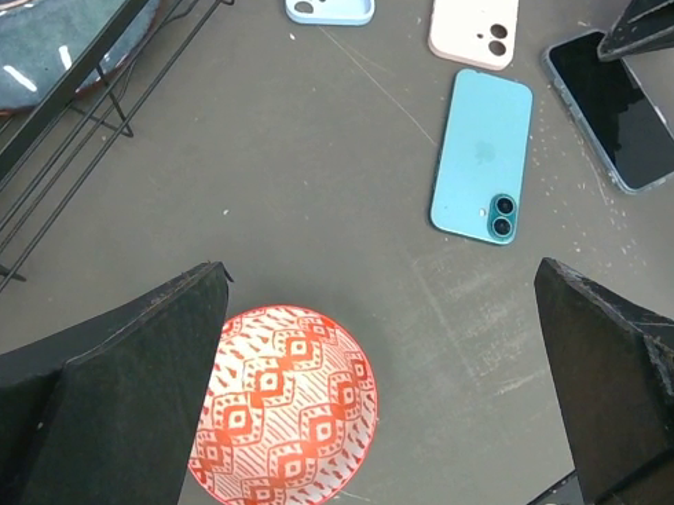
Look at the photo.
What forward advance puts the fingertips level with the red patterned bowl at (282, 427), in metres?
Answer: Around 0.034 m forward.
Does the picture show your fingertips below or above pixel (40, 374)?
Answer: The fingertips appear above pixel (40, 374) in the picture.
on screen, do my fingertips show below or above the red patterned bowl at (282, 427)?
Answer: The fingertips appear above the red patterned bowl at (282, 427) in the image.
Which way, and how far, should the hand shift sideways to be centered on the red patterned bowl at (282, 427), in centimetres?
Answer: Should be 6.3 cm to the left.
